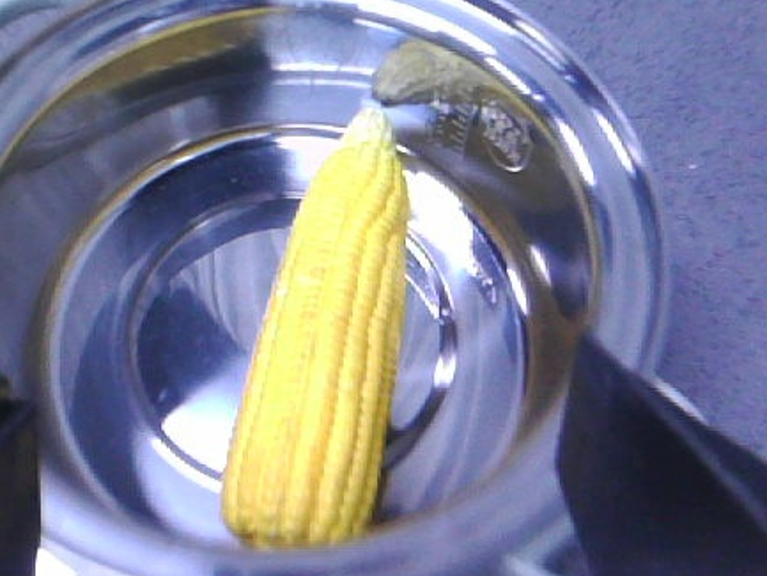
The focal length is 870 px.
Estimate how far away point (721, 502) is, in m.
0.08
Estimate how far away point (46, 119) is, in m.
0.32
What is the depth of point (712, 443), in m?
0.09
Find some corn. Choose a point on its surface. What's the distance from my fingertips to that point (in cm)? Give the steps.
Where the fingertips would meet: at (298, 431), depth ~ 11.7 cm
Corn: at (307, 443), depth ~ 24.0 cm
Forward = object depth - fingertip depth = 24.0 - 11.7 = 12.3 cm
Right of the fingertips ~ 0.6 cm
Down from the fingertips ~ 3.7 cm
Total distance = sqrt(forward**2 + right**2 + down**2) = sqrt(12.3**2 + 0.6**2 + 3.7**2) = 12.9 cm
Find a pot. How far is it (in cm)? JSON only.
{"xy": [91, 234], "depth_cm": 35.5}
